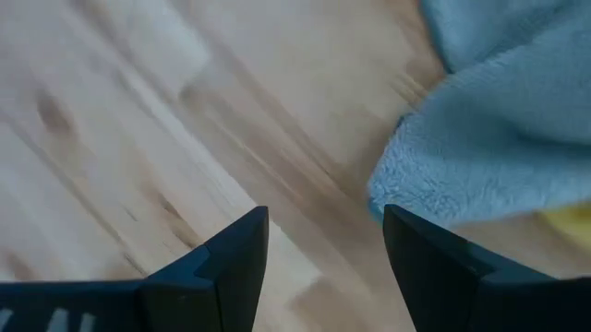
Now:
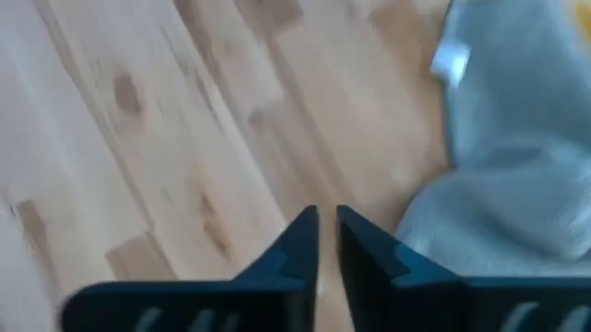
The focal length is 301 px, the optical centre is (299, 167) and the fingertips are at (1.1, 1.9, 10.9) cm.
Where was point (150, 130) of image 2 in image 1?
[85, 144]
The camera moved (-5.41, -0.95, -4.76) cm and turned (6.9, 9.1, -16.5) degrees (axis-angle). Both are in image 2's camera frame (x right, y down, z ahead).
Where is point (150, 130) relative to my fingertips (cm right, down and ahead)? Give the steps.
Match in image 1: (85, 144)
Lens distortion: small
With the camera's turn undone = (85, 144) rotated by (-6.9, -9.1, 16.5) degrees = (21, 105)
Shift in x = 21 - 150 = -129 px
Pixels from centre = 21 - 299 = -278 px
Depth = (focal length · move right - pixels from centre · move ahead) / shift = (301 · (-5.41) - (-278) · (-4.76)) / (-129) = (-1628.41 - 1323.28) / (-129) = -2951.69 / (-129) = 22.9 cm
Right of the camera ≈ -11.5 cm
Down from the camera ≈ -2.8 cm
Offset = (right, down, depth) - fingertips = (-11.5, -2.8, 22.9) - (1.1, 1.9, 10.9) = (-12.6, -4.7, 12.0) cm
If I closed now, would that point be between the fingertips? no
